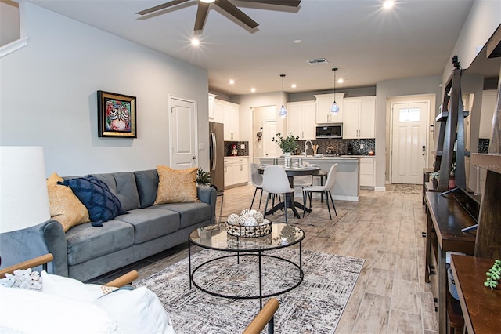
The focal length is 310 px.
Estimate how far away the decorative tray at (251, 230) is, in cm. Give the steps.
Edges: (227, 231), (271, 227)
Physical size ≈ 35.6 cm
Apparent size = √((271 - 227)² + (231 - 227)²) = 44 px
Depth = focal length × physical size / apparent size = 310 × 35.6 / 44 = 250.8 cm
